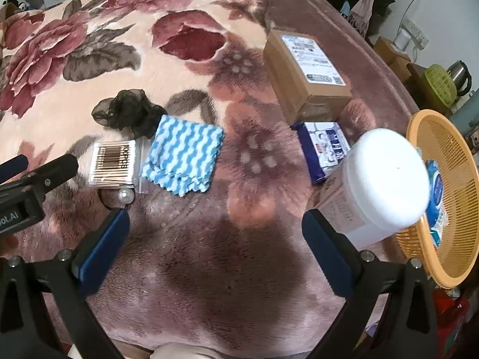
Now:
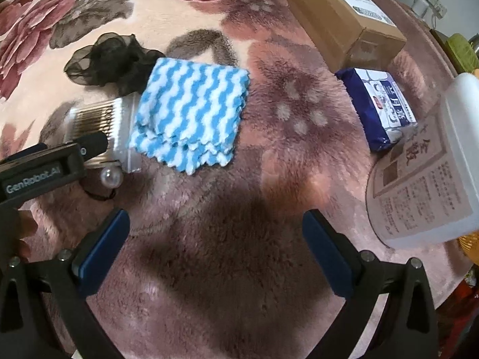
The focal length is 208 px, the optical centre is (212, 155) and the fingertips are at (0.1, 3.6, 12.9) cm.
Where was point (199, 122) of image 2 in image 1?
[188, 163]
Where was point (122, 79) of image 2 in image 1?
[136, 127]
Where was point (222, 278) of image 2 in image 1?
[200, 265]
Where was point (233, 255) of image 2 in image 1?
[207, 250]
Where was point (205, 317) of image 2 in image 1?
[188, 293]
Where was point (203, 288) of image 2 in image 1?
[187, 272]
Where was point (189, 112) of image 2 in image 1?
[183, 156]
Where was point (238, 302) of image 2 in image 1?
[211, 282]
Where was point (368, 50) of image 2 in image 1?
[316, 108]
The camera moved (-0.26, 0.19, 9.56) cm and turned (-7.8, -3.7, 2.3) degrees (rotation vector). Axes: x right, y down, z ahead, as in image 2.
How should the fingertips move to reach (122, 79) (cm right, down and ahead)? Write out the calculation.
Match in image 1: (136, 127)
Lens distortion: too large to triangulate
Depth ≈ 17.7 cm
Right of the camera ≈ -8.7 cm
Down from the camera ≈ -7.3 cm
Offset = (right, down, depth) - fingertips = (-8.7, -7.3, 17.7) - (0.1, 3.6, 12.9) = (-8.8, -10.9, 4.8) cm
Is that point where the fingertips would close? no
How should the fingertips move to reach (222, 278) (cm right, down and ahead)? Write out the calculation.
Match in image 1: (200, 265)
Lens distortion: noticeable, but triangulation still works here
Corrected for the turn = (200, 265) rotated by (7.8, 3.7, -2.3) degrees = (217, 231)
Shift in y = 231 - 278 = -47 px
Pixels from centre = 231 - 155 = 76 px
Depth = (focal length * move down - pixels from centre * move ahead) / shift = (208 * 0.19 - 76 * 9.56) / (-47) = (39.52 - 726.56) / (-47) = -687.04 / (-47) = 14.6 cm
Right of the camera ≈ 0.8 cm
Down from the camera ≈ 9.9 cm
Offset = (right, down, depth) - fingertips = (0.8, 9.9, 14.6) - (0.1, 3.6, 12.9) = (0.7, 6.3, 1.7) cm
Is that point where the fingertips would close? no
